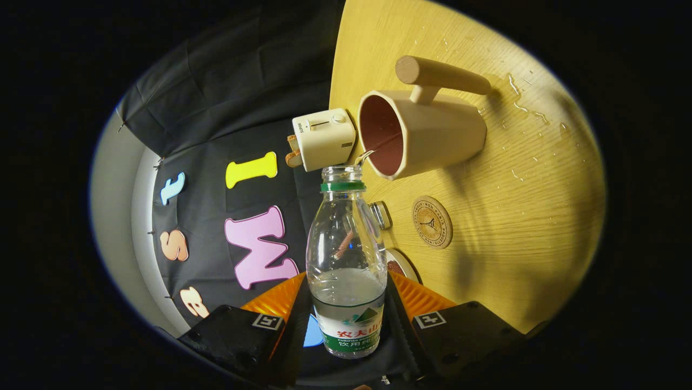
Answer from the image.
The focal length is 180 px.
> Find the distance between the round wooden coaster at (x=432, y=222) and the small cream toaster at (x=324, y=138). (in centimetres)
Approx. 32.4 cm.
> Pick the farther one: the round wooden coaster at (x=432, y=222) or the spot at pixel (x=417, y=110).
The round wooden coaster at (x=432, y=222).
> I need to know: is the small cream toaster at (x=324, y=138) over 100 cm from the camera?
No.
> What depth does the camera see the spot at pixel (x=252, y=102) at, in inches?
Approx. 28.5 in.
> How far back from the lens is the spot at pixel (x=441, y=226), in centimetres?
Approx. 23.0 cm.
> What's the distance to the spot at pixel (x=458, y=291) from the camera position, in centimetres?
Approx. 21.3 cm.
